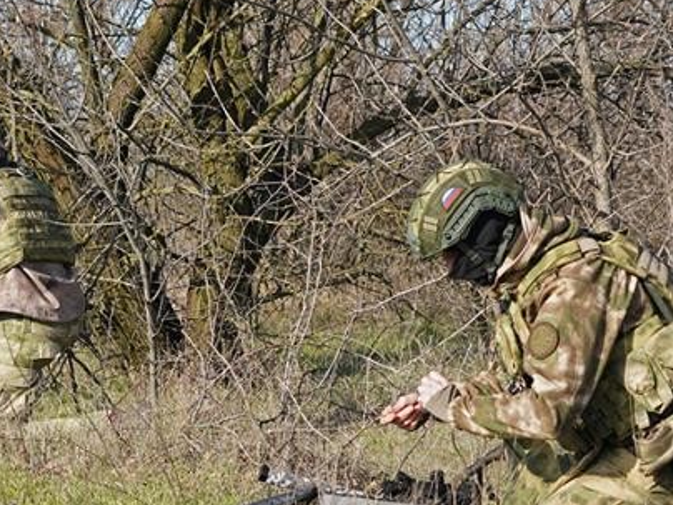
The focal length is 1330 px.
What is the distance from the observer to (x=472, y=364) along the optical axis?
7341 mm

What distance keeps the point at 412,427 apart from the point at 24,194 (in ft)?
11.4

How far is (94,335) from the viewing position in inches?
375

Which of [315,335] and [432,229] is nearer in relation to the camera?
[432,229]

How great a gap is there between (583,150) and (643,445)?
3683mm

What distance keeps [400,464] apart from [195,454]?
102cm

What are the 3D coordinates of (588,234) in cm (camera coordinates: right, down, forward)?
(91, -7, 478)

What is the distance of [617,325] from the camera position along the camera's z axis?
14.8 feet

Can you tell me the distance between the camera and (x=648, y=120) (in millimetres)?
7376

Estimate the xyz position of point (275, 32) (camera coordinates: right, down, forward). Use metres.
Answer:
(-0.40, -1.43, 8.67)

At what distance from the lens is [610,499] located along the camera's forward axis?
4.62 metres

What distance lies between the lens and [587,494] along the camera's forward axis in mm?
4675

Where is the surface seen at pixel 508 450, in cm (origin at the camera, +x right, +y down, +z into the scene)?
(69, 79, 528)

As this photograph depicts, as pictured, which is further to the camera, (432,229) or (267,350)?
(267,350)

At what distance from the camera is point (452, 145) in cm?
714

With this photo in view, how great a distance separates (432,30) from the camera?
8135 mm

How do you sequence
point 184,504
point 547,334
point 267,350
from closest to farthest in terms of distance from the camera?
point 547,334, point 184,504, point 267,350

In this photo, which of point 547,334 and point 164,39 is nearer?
point 547,334

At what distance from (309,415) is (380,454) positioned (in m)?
0.41

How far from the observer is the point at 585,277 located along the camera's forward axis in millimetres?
4515

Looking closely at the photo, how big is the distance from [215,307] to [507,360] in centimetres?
386

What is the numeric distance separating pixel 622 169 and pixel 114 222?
3.18 meters

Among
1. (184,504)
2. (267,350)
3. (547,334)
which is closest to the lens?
(547,334)
